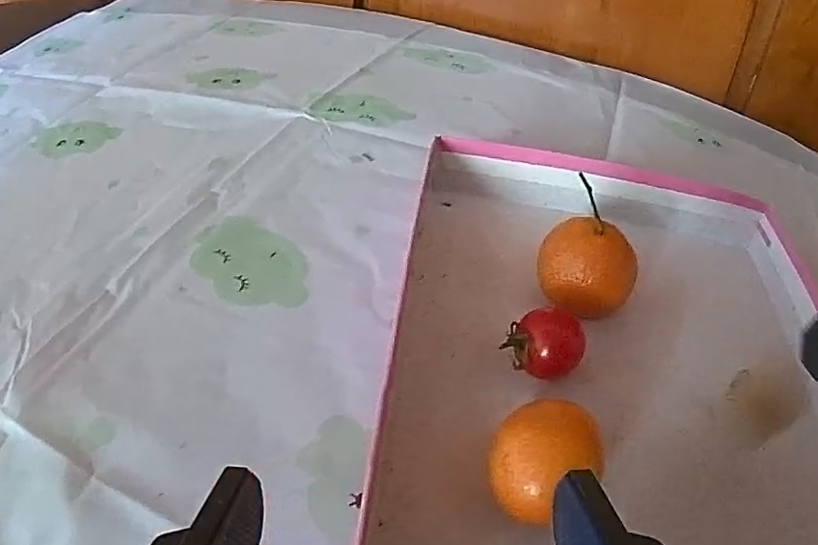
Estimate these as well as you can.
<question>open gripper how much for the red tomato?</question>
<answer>approx. 2.8 cm</answer>
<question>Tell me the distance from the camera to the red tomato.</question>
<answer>approx. 19.6 cm</answer>
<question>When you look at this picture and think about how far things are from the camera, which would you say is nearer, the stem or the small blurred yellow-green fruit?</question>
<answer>the small blurred yellow-green fruit</answer>
